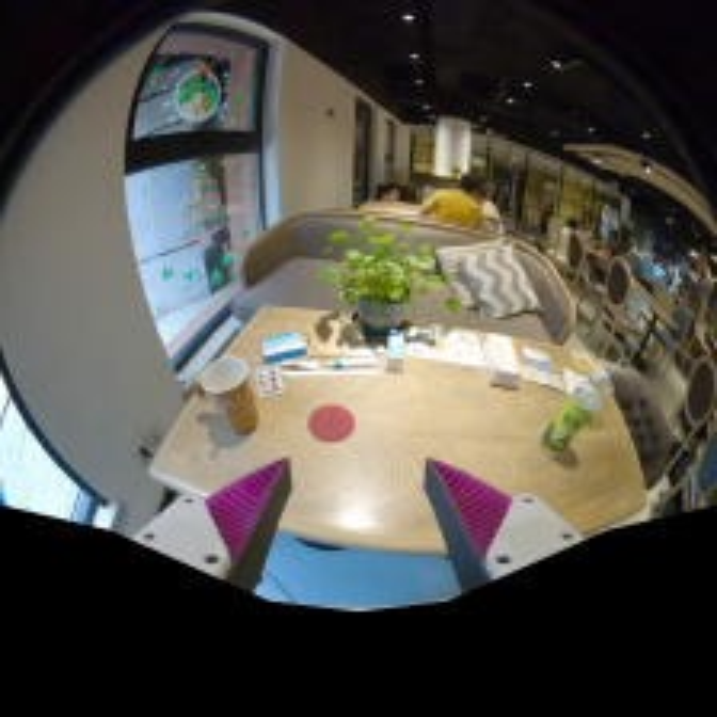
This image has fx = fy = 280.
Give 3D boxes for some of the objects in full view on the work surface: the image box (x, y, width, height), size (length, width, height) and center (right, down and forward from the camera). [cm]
- brown paper cup: [192, 358, 67, 77], [10.7, 9.2, 12.8], [-23.7, 7.6, 47.6] cm

